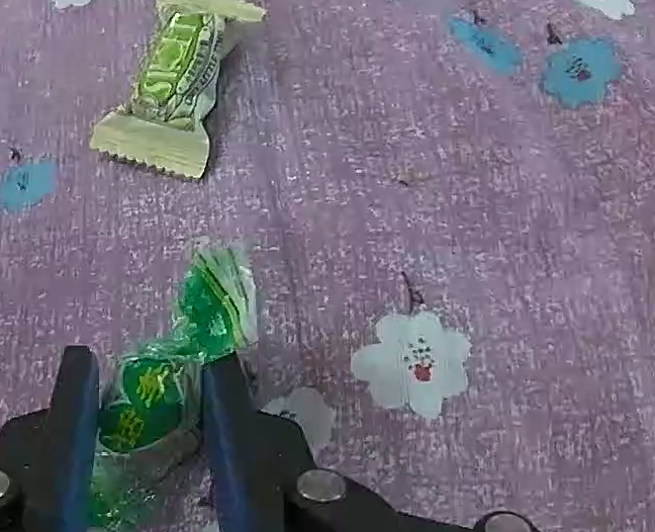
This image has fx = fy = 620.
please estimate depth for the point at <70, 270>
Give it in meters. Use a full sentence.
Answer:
The distance from the camera to the point at <70, 270> is 0.15 m.
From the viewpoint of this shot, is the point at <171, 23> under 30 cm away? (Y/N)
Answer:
Y
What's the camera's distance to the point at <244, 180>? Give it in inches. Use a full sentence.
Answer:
The point at <244, 180> has a depth from the camera of 6 in.
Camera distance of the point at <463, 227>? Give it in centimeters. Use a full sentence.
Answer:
From the lens, the point at <463, 227> is about 14 cm away.
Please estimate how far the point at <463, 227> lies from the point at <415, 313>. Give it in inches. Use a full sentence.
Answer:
The segment joining the point at <463, 227> and the point at <415, 313> has a length of 1 in.
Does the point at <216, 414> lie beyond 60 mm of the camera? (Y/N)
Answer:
Y
